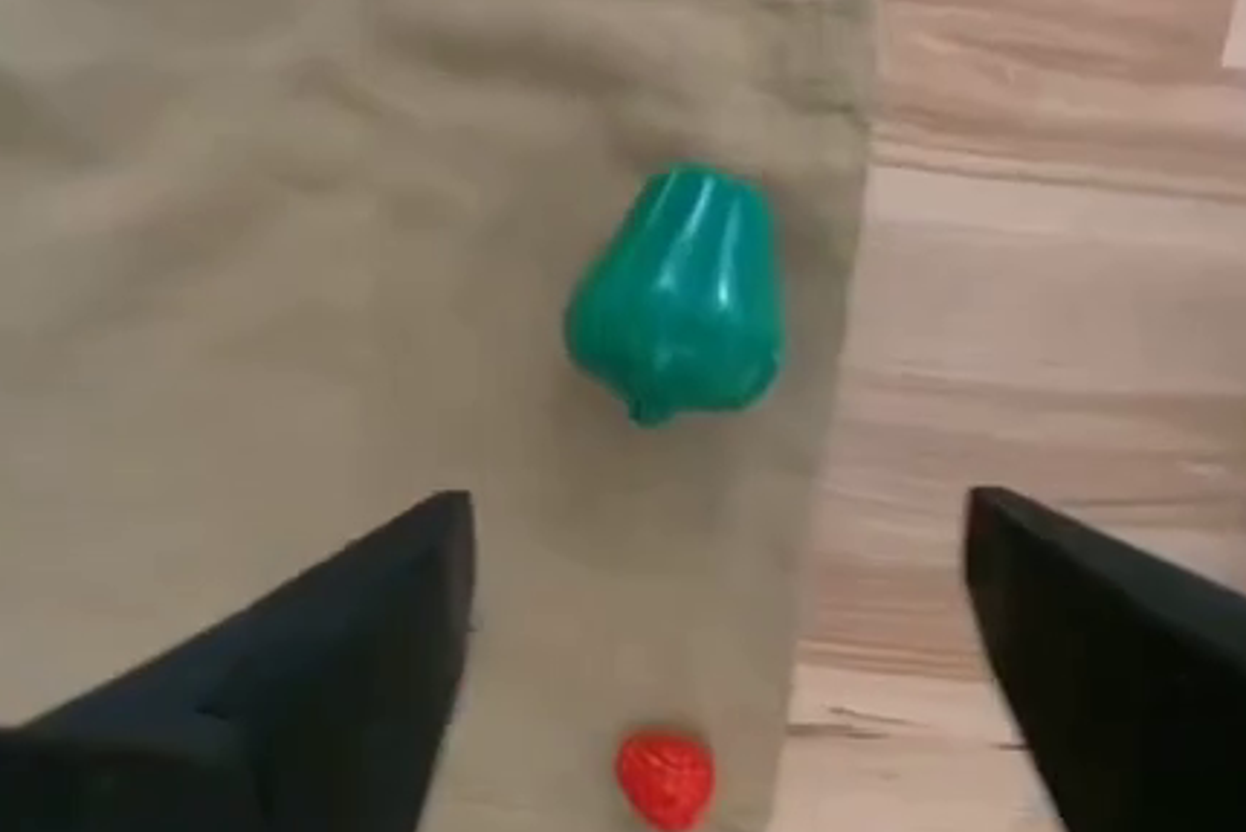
Judged by actual dimensions rather than image size, the smaller of the red strawberry at (667, 778) and the green pepper is the red strawberry.
Sliding the red strawberry at (667, 778) over to the green pepper would move it in the image in this vertical direction: up.
